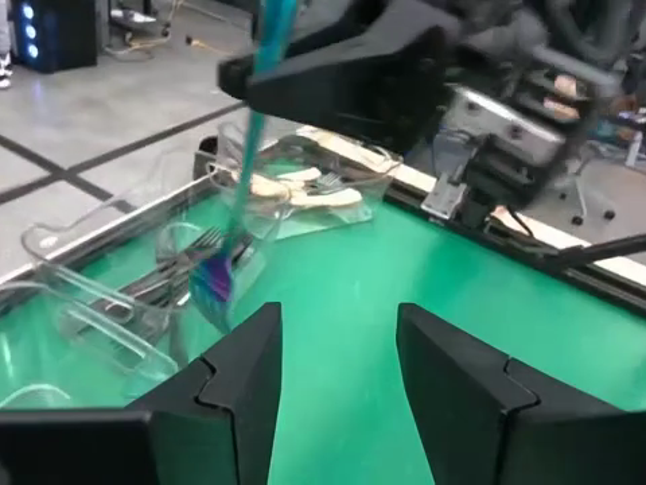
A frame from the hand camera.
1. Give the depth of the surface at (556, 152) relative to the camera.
approx. 17.3 centimeters
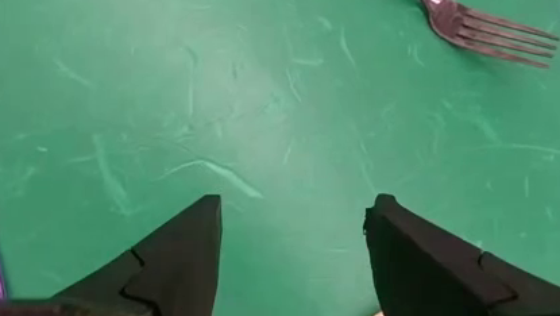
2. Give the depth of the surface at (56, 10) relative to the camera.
approx. 20.6 centimeters
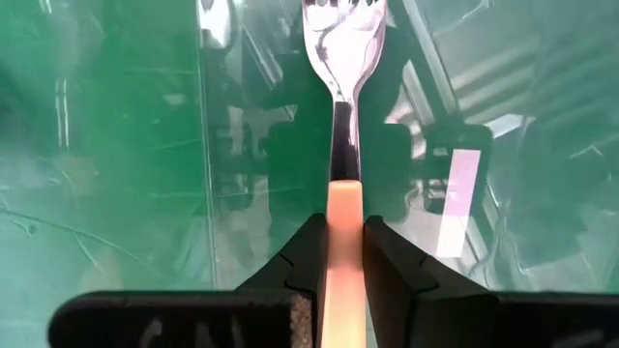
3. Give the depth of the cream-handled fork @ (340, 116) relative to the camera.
approx. 9.3 centimeters
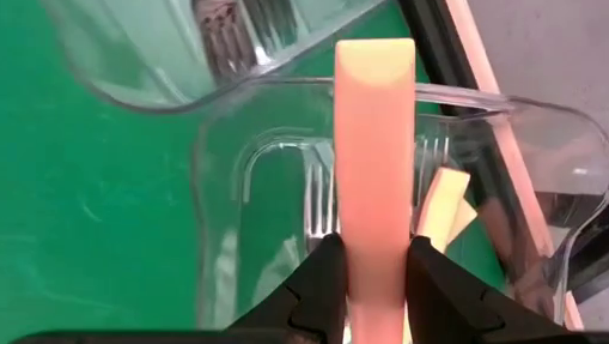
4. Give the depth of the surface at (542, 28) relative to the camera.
approx. 113.7 centimeters
